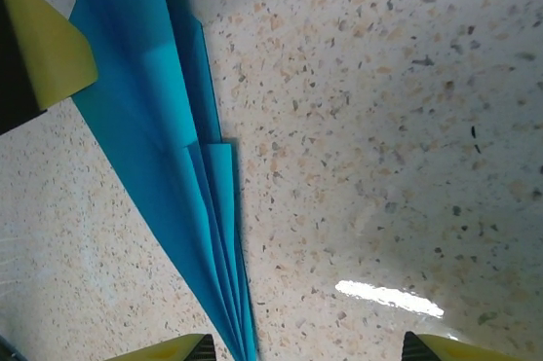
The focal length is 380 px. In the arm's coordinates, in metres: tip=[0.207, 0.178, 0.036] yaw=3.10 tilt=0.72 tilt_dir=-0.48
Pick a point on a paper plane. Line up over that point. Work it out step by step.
Paper plane: at (176, 168)
Going straight down, the gripper lands at: (370, 310)
Error right in the image ≈ -0.086 m
Error up in the image ≈ 0.041 m
Image right, in the arm's axes = (cos(yaw), sin(yaw)) = (cos(3.10), sin(3.10)) = (-0.999, 0.042)
Image up, in the arm's axes = (-sin(yaw), cos(yaw)) = (-0.042, -0.999)
Move = error right * image right + error up * image up = -0.086 * (-0.999, 0.042) + 0.041 * (-0.042, -0.999) = (0.084, -0.045) m
Goal = tip + move = (0.207, 0.178) + (0.084, -0.045) = (0.291, 0.133) m
Length of the move = sqrt(0.084^2 + (-0.045)^2) = 0.095 m
Already lined up (within 0.02 m)? 0.095 >= 0.02, so no
